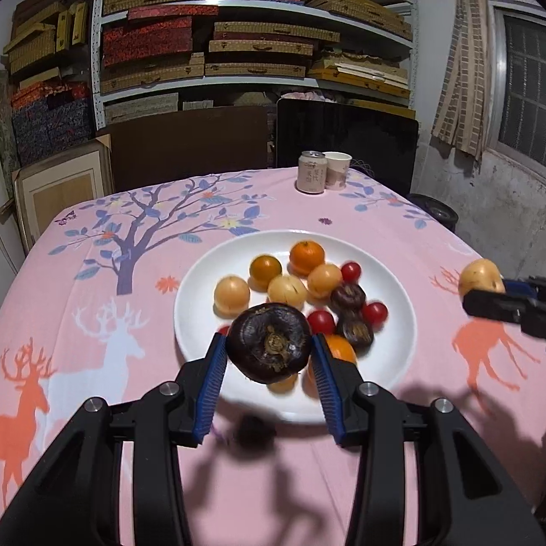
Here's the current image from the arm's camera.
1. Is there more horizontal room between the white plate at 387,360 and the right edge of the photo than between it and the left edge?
No
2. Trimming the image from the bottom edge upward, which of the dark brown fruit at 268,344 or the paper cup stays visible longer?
The paper cup
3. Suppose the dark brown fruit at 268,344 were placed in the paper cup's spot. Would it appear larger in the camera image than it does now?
No
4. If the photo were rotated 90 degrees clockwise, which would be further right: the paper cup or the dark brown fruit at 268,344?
The paper cup
